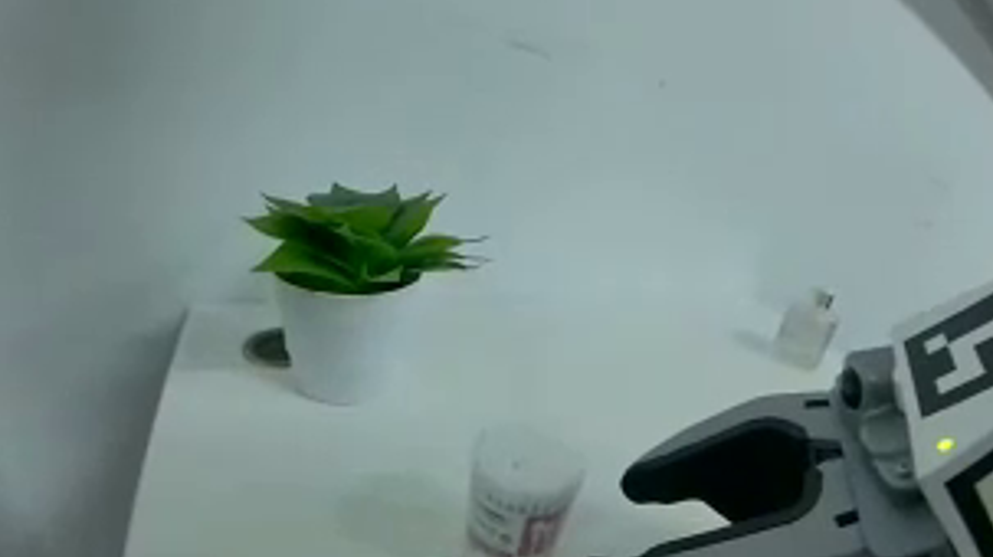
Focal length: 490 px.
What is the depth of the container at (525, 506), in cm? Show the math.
True size ~ 5.0 cm
Edges: (471, 489), (566, 525)
Size in the image = sqrt((566 - 471)**2 + (525 - 489)**2) = 102 px
Distance = focal length * true size / size in the image = 490 * 5.0 / 102 = 24.0 cm
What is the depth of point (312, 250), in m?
0.289
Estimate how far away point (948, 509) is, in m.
0.123
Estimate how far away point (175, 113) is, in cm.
36.3
